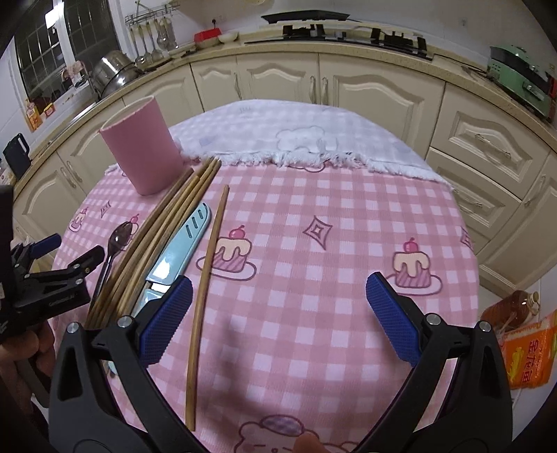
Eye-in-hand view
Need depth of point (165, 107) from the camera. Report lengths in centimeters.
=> Its depth is about 95.4 cm.
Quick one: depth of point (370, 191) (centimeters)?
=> Approximately 20.2 cm.
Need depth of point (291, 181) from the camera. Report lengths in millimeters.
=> About 225 mm.
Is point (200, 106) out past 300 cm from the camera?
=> no
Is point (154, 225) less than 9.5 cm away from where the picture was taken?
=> no
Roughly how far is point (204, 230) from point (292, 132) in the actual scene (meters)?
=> ~0.180 m
